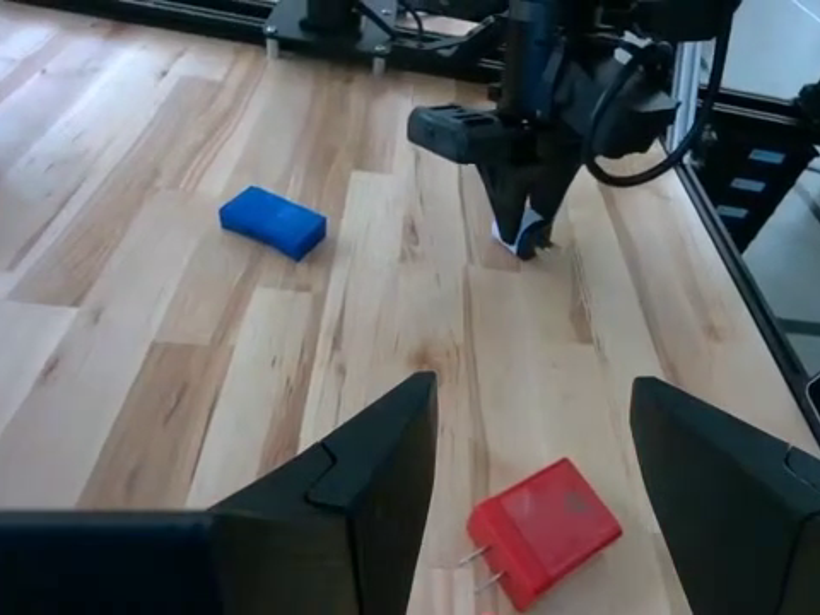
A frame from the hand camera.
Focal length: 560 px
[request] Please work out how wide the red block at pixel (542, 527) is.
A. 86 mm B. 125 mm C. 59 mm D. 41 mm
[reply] C
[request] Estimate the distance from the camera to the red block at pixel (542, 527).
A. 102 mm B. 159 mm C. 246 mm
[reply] C
